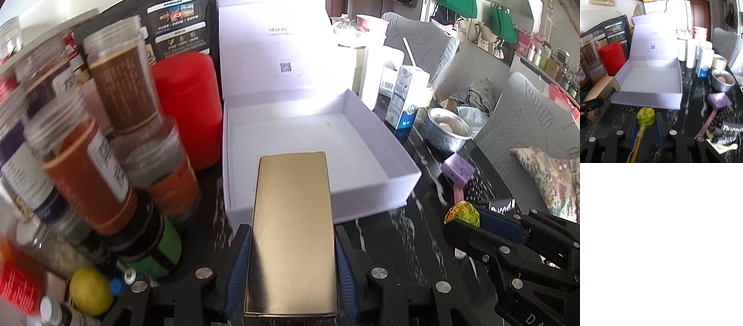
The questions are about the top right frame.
is the yellow-green wrapped lollipop seen at (645, 117) further away than 2 inches from cam
Return a boolean.
Answer: True
Range to the black marble table seen at (690, 108)? (in inches) A rough figure will do. Write numbers in words.
Answer: Ten inches.
Please report the distance between the lens and the white box seen at (648, 99). (in inches) A rough figure will do. Write numbers in words.
Answer: Nine inches.
How far from the camera would you say the egg seen at (722, 79) is? (in inches) A rough figure will do. Write numbers in words.
Answer: Eleven inches.
What's the distance between the point at (701, 35) and the black marble table seen at (690, 108)? (in inches) A rough figure will do. Write numbers in words.
Answer: Sixteen inches.
